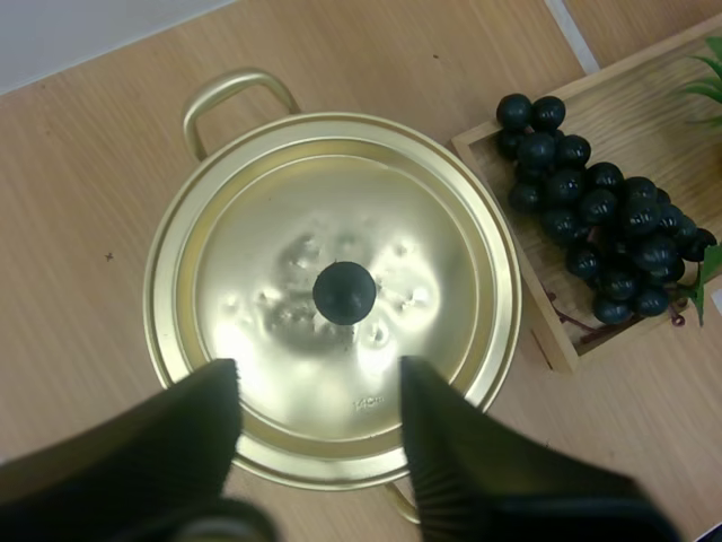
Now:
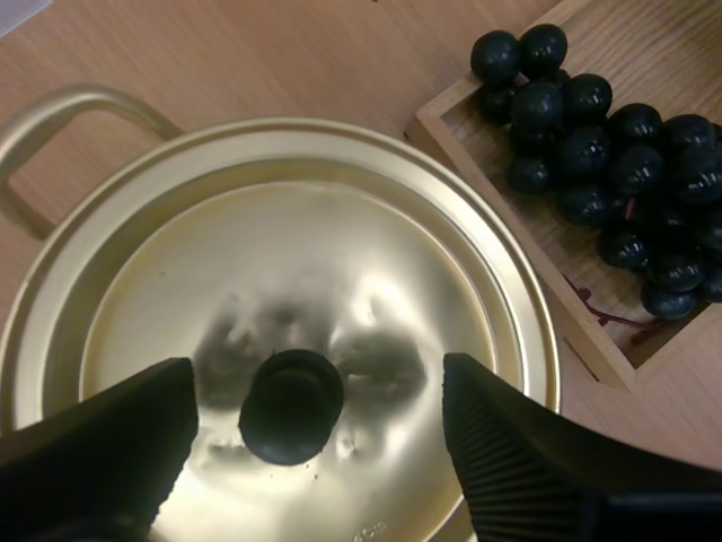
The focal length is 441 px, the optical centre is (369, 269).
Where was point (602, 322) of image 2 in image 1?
[562, 320]
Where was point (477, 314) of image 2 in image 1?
[471, 271]
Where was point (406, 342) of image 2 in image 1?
[422, 278]
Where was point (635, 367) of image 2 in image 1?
[579, 355]
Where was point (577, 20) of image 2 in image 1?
[578, 100]
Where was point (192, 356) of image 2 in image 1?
[279, 255]
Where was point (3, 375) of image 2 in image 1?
[159, 238]
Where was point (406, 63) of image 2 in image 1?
[450, 104]
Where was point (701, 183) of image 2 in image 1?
[638, 219]
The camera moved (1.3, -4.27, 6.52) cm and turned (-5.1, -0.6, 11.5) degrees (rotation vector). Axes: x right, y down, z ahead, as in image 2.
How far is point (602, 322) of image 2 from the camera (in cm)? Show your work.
In image 1: (562, 320)
Lens distortion: small
Without the rotation = (562, 320) rotated by (5.1, 0.6, -11.5) degrees = (569, 241)
Shift in y = 241 − 322 = -81 px
Pixels from centre = 241 − 269 = -28 px
Depth = (focal length × move down − pixels from centre × move ahead) ÷ shift = (441 × (-4.27) − (-28) × 6.52) ÷ (-81) = (-1883.07 − (-182.56)) ÷ (-81) = -1700.51 ÷ (-81) = 21.0 cm
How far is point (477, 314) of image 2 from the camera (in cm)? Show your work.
In image 1: (471, 271)
Lens distortion: small
Without the rotation = (471, 271) rotated by (5.1, 0.6, -11.5) degrees = (471, 211)
Shift in y = 211 − 314 = -103 px
Pixels from centre = 211 − 269 = -58 px
Depth = (focal length × move down − pixels from centre × move ahead) ÷ shift = (441 × (-4.27) − (-58) × 6.52) ÷ (-103) = (-1883.07 − (-378.16)) ÷ (-103) = -1504.91 ÷ (-103) = 14.6 cm
